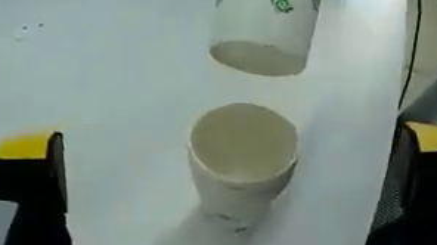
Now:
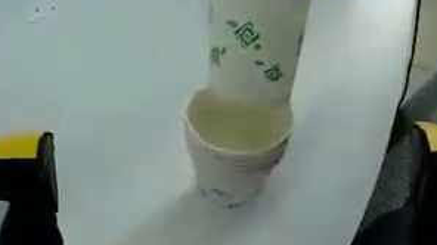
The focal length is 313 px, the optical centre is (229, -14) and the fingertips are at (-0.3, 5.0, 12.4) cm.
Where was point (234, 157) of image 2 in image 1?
[241, 185]
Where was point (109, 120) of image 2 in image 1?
[107, 141]
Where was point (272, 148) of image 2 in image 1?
[279, 175]
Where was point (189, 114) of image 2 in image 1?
[193, 141]
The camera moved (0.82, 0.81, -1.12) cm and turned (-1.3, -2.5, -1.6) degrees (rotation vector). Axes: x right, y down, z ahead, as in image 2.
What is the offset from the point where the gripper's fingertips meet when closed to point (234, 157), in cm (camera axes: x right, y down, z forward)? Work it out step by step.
In image 1: (241, 185)
Lens distortion: too large to triangulate
Depth by eye ~ 17.5 cm
Right of the camera ~ 0.3 cm
Down from the camera ~ 10.7 cm
Offset = (right, down, depth) - fingertips = (0.3, 10.7, 17.5) - (-0.3, 5.0, 12.4) = (0.6, 5.7, 5.1) cm
Between the fingers? no
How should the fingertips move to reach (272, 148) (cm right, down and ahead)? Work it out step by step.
In image 1: (279, 175)
Lens distortion: too large to triangulate
Depth by eye ~ 17.7 cm
Right of the camera ~ 2.7 cm
Down from the camera ~ 10.1 cm
Offset = (right, down, depth) - fingertips = (2.7, 10.1, 17.7) - (-0.3, 5.0, 12.4) = (3.0, 5.1, 5.3) cm
Between the fingers? no
